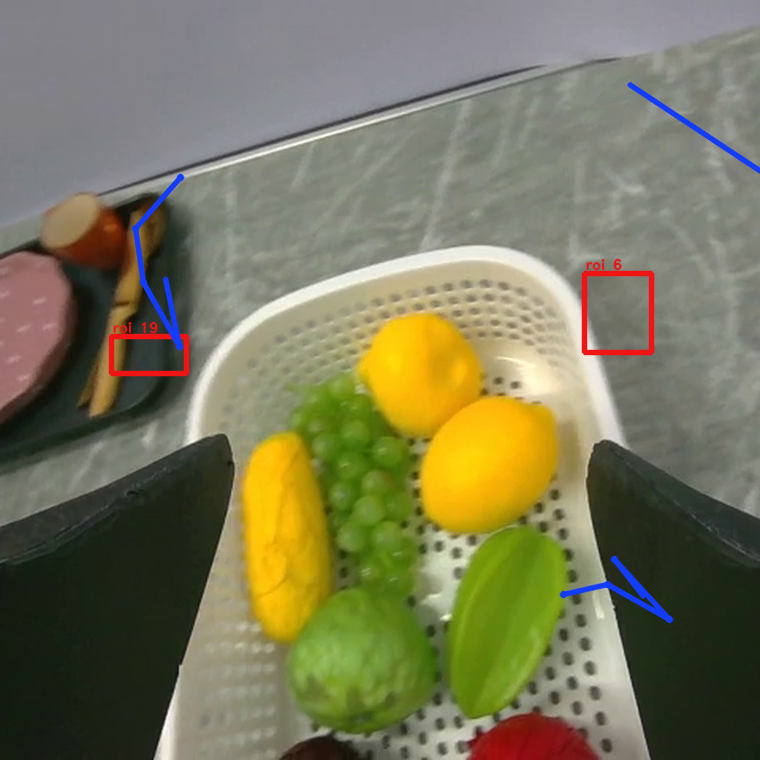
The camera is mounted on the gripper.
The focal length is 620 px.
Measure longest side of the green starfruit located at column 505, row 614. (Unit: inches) 3.8 inches
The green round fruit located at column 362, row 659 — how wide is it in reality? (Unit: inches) 2.7 inches
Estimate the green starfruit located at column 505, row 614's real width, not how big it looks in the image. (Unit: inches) 1.9 inches
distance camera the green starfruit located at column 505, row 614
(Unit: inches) 12.1 inches
